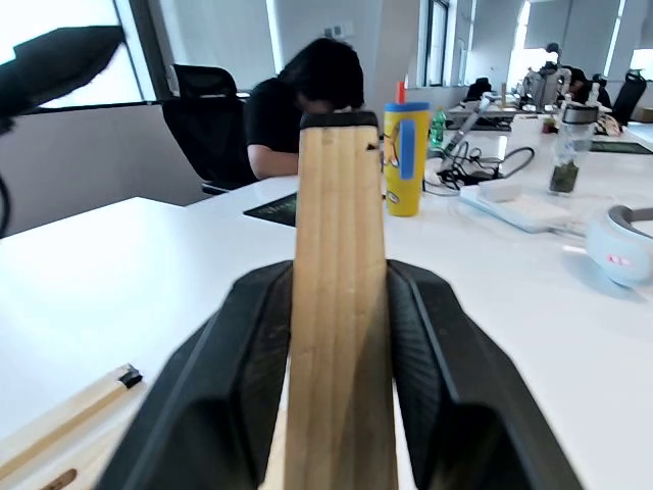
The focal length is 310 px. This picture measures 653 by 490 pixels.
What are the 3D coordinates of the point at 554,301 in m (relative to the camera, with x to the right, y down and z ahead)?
(0.264, 0.050, 0.367)

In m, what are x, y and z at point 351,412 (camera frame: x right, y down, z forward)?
(0.005, 0.038, 0.076)

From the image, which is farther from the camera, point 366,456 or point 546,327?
point 546,327

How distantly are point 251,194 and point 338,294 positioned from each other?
2.729ft

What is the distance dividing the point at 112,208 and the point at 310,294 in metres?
0.89

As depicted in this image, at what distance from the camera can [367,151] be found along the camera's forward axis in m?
0.11

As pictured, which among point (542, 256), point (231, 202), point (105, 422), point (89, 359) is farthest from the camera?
point (231, 202)

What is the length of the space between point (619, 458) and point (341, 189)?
0.888 ft

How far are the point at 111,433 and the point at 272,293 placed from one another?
0.26 m

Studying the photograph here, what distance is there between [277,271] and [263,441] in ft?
0.12

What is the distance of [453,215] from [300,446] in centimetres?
63.4

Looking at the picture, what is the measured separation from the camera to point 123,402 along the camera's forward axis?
267mm

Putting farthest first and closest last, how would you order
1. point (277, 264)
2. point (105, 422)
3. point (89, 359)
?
point (89, 359)
point (105, 422)
point (277, 264)

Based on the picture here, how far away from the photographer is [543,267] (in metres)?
0.44

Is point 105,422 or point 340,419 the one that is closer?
point 340,419

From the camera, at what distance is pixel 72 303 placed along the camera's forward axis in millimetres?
409

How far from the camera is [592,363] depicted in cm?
28.1

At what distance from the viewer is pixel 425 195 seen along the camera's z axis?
0.78m

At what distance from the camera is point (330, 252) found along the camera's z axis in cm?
9.1

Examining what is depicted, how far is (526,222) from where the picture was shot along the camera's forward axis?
1.793 feet

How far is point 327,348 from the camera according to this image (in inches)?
3.20

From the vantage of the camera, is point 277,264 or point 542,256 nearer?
point 277,264

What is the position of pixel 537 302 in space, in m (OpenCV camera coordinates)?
(0.243, 0.051, 0.367)
